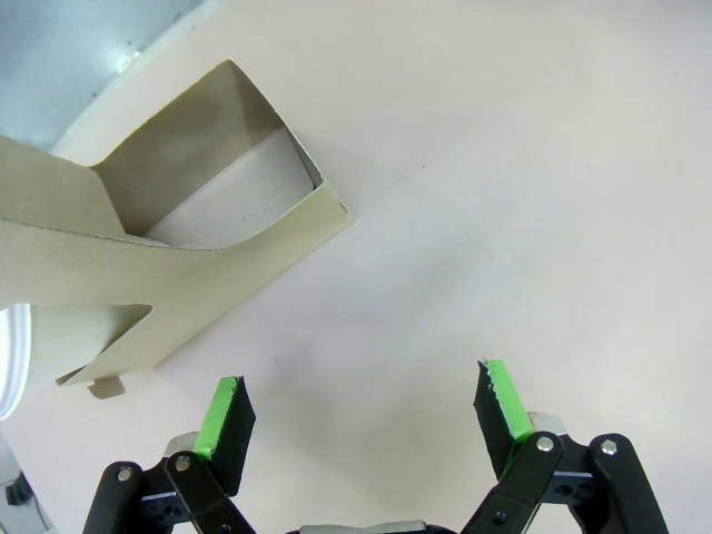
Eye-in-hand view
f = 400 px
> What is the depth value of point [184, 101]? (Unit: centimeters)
Looks like 17.5 cm.
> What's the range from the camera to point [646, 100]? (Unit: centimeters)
That's 22.7 cm.
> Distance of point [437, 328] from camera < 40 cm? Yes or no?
Yes.
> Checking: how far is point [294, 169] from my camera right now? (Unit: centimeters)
It's 25.7 cm away.
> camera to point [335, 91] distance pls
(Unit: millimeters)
Roughly 259 mm from the viewpoint.
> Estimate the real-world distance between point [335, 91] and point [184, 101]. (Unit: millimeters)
Somewhere around 117 mm.
